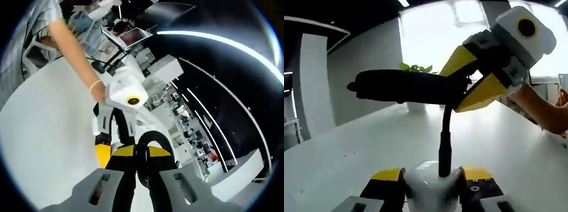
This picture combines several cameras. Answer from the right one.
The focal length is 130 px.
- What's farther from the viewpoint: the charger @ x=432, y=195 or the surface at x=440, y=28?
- The surface at x=440, y=28, by depth.
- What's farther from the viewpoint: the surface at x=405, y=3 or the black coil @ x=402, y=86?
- The surface at x=405, y=3, by depth.
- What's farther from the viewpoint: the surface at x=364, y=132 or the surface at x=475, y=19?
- The surface at x=475, y=19, by depth.
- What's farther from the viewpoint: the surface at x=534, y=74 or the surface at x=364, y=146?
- The surface at x=534, y=74, by depth.
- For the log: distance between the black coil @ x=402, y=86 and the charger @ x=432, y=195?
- About 0.08m, straight-line.
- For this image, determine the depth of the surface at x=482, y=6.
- Maybe 1.75m.
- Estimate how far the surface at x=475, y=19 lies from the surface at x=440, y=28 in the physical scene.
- roughly 0.69m
